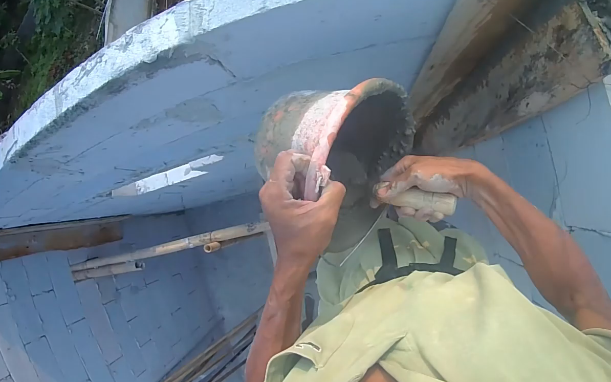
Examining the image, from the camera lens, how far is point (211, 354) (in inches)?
104.13

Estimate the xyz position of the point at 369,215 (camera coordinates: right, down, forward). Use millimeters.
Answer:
(103, 40, 502)

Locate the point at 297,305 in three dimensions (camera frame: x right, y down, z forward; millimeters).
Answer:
(-14, 142, 379)

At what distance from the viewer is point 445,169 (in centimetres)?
37.2

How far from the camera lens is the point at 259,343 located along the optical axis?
0.380m

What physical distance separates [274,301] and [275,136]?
0.208m

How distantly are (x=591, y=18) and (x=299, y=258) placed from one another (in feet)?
1.615

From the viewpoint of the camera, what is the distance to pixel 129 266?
178.8 cm

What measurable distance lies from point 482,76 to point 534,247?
0.476m

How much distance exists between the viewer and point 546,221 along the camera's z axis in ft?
1.022

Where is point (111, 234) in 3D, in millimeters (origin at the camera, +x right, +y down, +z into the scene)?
(-1652, 360, 2268)

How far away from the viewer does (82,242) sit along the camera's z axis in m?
1.894

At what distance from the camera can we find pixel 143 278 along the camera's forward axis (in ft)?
8.116

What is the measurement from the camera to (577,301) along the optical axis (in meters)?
0.254

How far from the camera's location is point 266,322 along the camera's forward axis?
0.373 m
